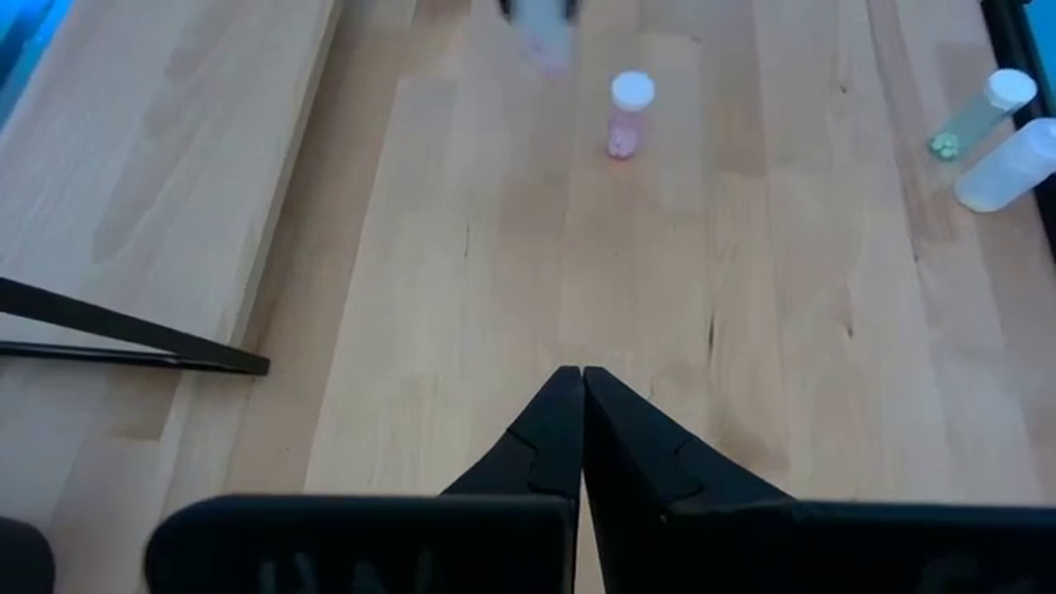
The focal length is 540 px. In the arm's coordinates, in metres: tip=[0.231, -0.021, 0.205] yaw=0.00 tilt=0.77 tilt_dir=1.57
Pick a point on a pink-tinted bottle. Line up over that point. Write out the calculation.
Pink-tinted bottle: at (629, 116)
Where the gripper would land: (552, 491)
Gap right in the picture ≈ 0.053 m
Gap up in the picture ≈ 0.227 m
Picture right, in the arm's axes = (cos(yaw), sin(yaw)) = (cos(0.00), sin(0.00)) = (1.000, 0.000)
Picture up, in the arm's axes = (-sin(yaw), cos(yaw)) = (0.000, 1.000)
Move = gap right · picture right + gap up · picture up = 0.053 · (1.000, 0.000) + 0.227 · (0.000, 1.000) = (0.053, 0.227) m
Target = tip + move = (0.231, -0.021) + (0.053, 0.227) = (0.284, 0.206) m
Length of the move = √(0.053² + 0.227²) = 0.233 m
Lined up before moving (within 0.02 m)? 0.233 ≥ 0.02, so no
